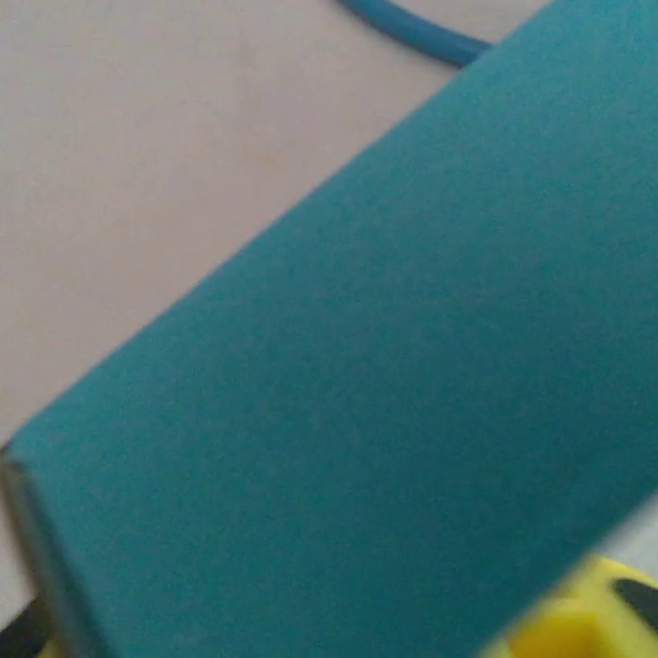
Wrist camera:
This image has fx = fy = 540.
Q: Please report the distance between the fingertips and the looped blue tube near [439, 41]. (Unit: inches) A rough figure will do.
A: 6 inches
